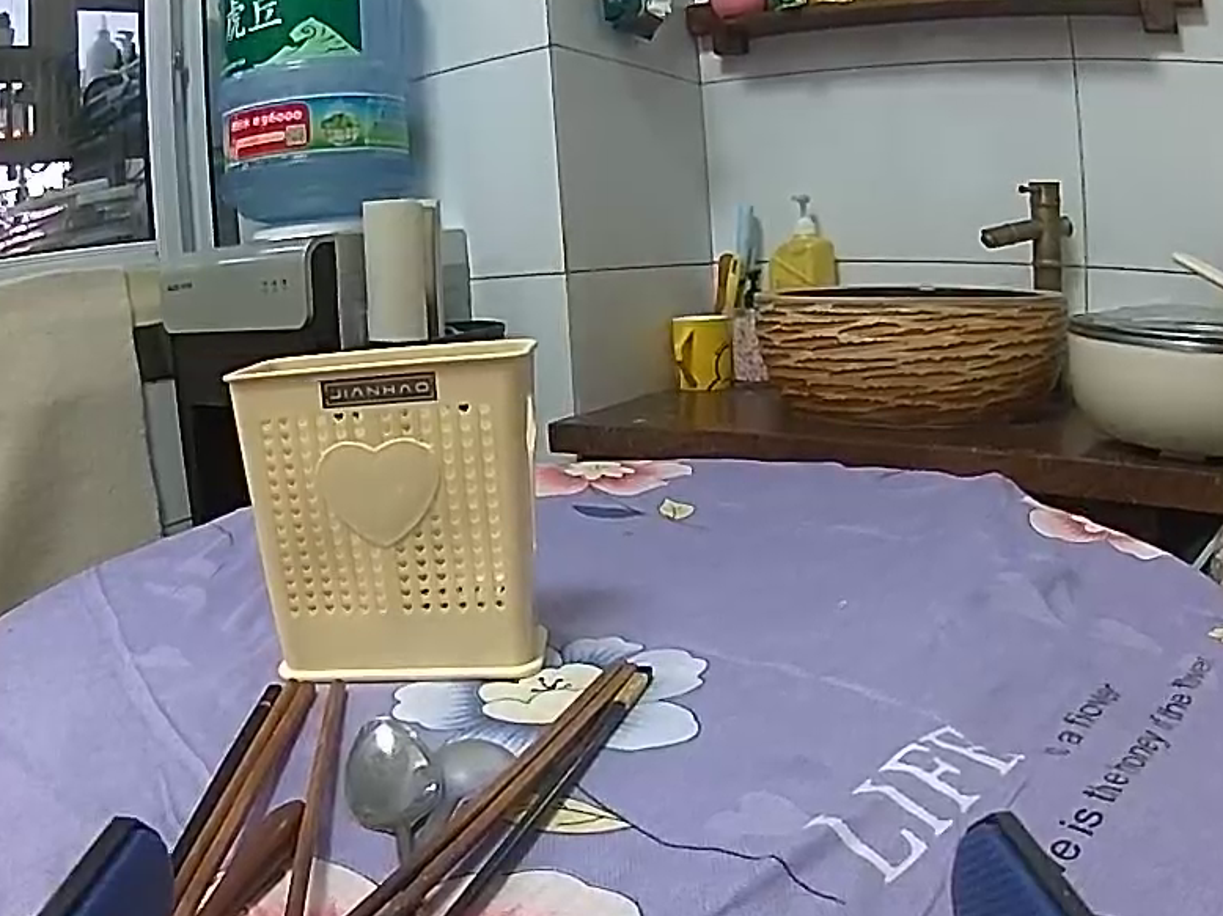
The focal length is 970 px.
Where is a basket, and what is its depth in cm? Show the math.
Pixel: (387, 467)
Edges: (256, 523), (532, 506)
Span in the image = sqrt((532 - 256)^2 + (523 - 506)^2) = 277 px
Physical span ≈ 13.3 cm
Distance from the camera = focal length * physical span / span in the image = 970 * 13.3 / 277 = 46.6 cm
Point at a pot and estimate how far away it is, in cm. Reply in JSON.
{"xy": [1190, 381], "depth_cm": 74.2}
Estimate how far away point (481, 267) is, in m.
1.27
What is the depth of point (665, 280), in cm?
139.2
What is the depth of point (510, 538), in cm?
44.7
